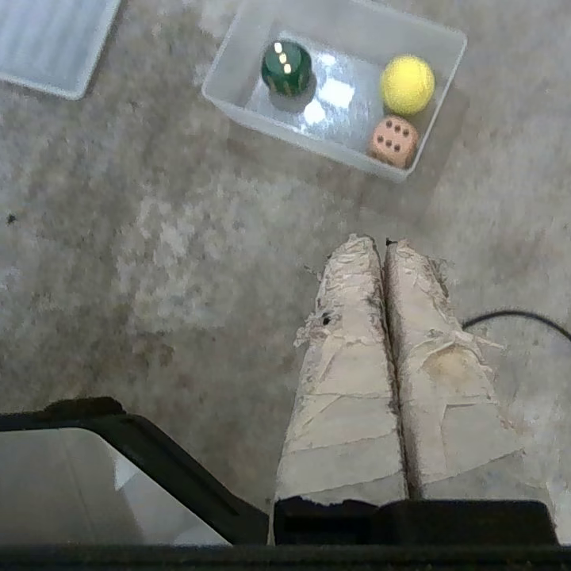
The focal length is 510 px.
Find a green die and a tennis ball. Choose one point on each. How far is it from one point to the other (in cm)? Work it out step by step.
Green die: pixel (287, 58), depth ≈ 60.5 cm
Tennis ball: pixel (407, 78), depth ≈ 58.7 cm
Gap across the image ≈ 14.4 cm
Depth gap = 60.5 - 58.7 = 1.8 cm
Total distance = sqrt(gap across the image^2 + depth gap^2) = sqrt(14.4^2 + 1.8^2) = 14.5 cm
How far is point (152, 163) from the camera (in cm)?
66.4
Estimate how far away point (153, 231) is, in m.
0.65
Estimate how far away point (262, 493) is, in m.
0.61
